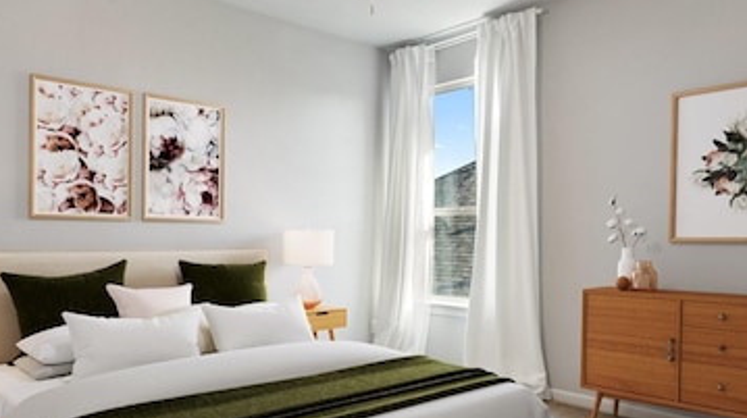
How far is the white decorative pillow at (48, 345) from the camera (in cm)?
305.3
